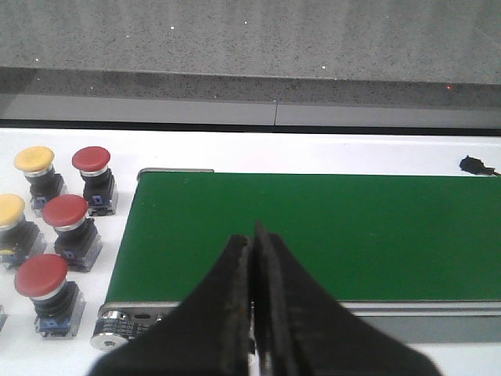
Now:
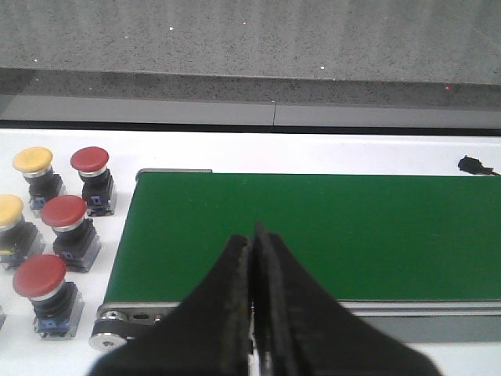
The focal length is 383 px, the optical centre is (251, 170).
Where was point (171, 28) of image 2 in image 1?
[172, 27]
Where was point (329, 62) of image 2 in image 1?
[331, 61]
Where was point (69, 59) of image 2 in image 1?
[70, 59]
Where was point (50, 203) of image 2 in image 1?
[51, 202]
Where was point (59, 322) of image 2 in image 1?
[60, 321]
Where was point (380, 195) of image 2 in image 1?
[381, 195]
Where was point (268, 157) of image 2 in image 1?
[269, 157]
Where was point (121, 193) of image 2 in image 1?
[122, 193]
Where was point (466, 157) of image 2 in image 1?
[467, 157]
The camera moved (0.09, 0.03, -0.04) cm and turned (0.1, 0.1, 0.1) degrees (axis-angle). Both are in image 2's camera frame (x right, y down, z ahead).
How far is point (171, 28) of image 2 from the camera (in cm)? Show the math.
Match in image 1: (172, 27)
Lens distortion: small
Without the rotation = (172, 27) rotated by (-0.1, -0.1, -0.1) degrees = (171, 28)
Parallax in x = 171 - 171 = 0 px, too small to triangulate
Depth by eye ≈ 62.4 cm
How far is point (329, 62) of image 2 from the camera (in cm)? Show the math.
Match in image 1: (331, 61)
Lens distortion: small
Without the rotation = (331, 61) rotated by (-0.1, -0.1, -0.1) degrees = (330, 62)
Parallax in x = 330 - 329 = 1 px, too small to triangulate
Depth by eye ≈ 56.6 cm
